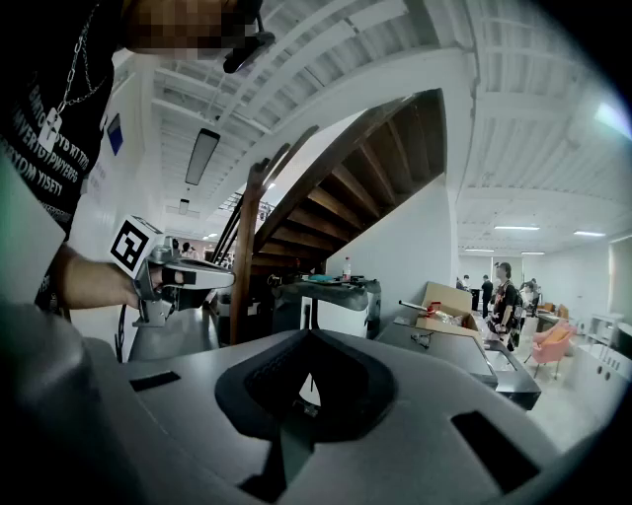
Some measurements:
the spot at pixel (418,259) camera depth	1.7 meters
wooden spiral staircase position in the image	(346,167)
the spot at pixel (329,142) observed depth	1.1 meters
